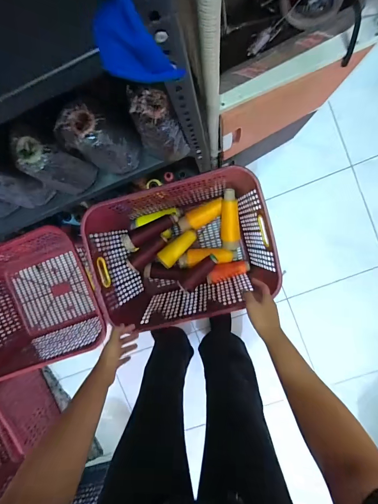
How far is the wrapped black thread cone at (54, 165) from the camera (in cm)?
55.6
